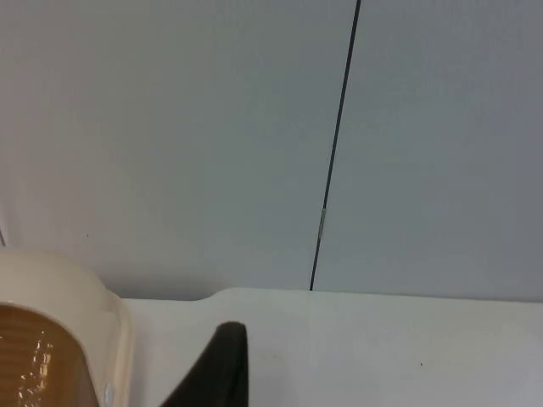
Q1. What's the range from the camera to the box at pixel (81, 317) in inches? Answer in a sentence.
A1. It's about 14.8 inches away.

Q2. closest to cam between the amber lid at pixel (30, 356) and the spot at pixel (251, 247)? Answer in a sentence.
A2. The amber lid at pixel (30, 356) is nearer the lens.

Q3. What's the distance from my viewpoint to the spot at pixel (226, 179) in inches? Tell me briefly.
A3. About 23.6 inches.

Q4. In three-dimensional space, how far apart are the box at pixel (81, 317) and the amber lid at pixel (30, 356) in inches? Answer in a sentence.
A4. My estimate is 1.7 inches.

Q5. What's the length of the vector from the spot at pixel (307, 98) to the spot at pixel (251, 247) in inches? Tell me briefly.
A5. approx 8.7 inches

